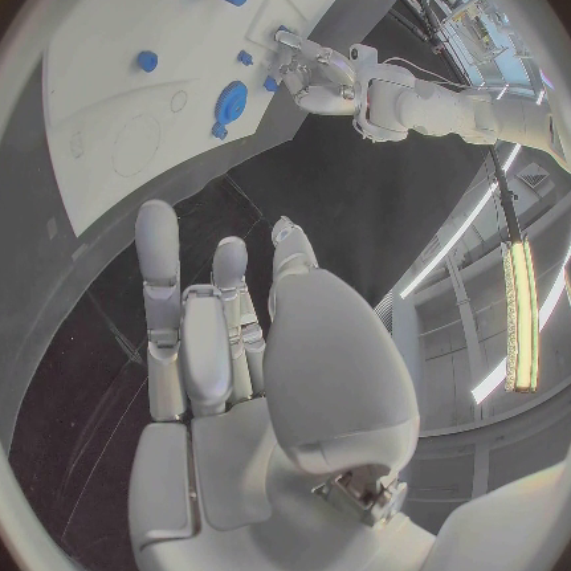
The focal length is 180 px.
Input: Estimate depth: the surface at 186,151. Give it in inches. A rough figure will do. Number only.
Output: 8
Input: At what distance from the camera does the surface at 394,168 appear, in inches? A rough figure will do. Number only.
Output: 34
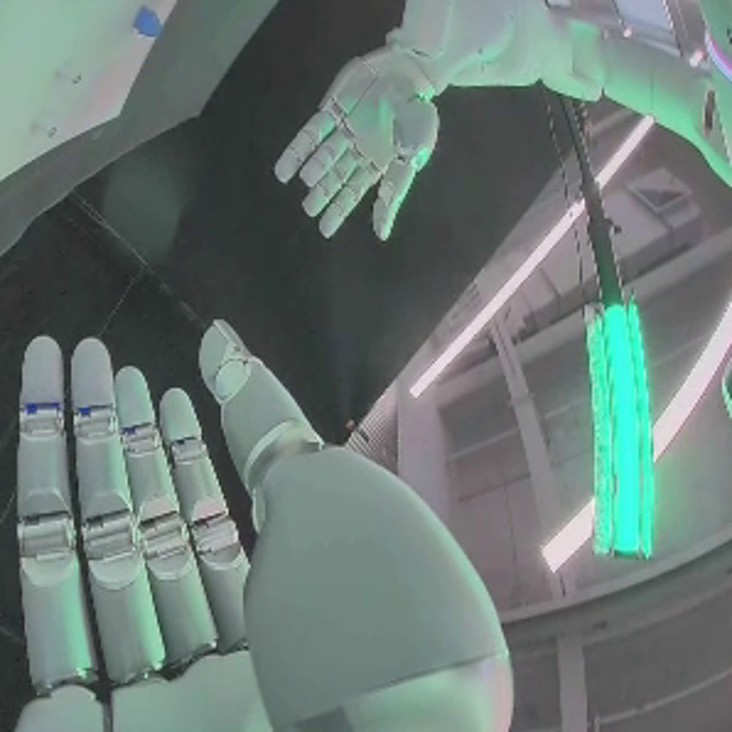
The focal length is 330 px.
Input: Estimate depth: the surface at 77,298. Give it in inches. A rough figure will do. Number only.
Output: 23
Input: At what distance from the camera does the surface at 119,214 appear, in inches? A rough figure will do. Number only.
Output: 28
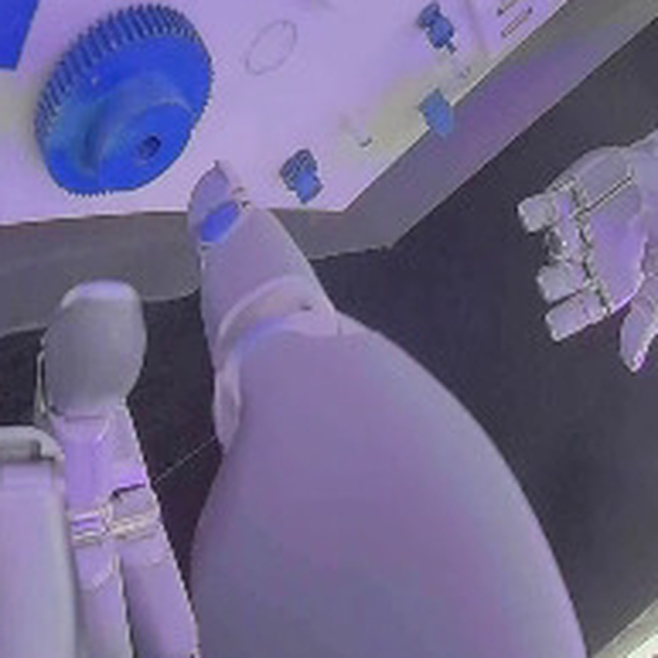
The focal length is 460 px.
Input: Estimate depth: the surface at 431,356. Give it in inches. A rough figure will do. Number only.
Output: 40
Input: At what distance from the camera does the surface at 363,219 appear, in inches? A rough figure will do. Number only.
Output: 21
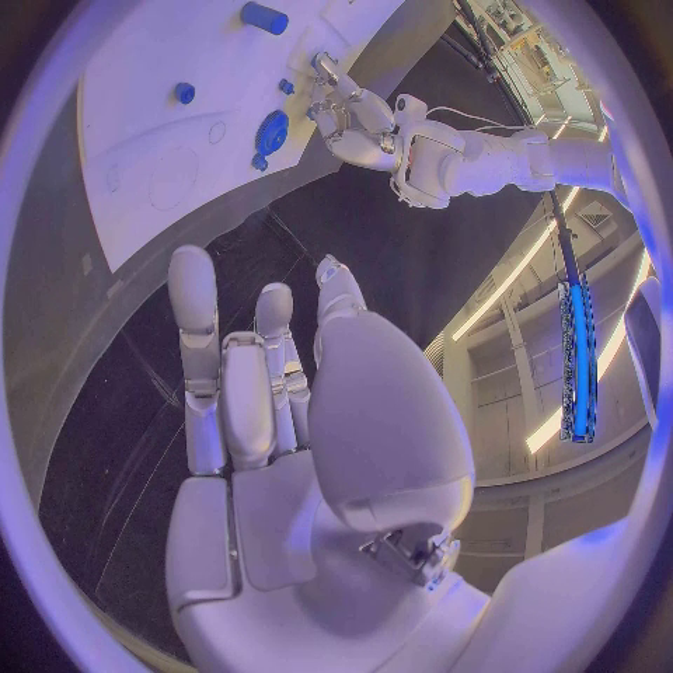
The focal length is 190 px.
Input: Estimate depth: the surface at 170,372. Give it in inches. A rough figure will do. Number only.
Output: 21
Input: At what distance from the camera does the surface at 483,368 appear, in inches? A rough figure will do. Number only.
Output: 87
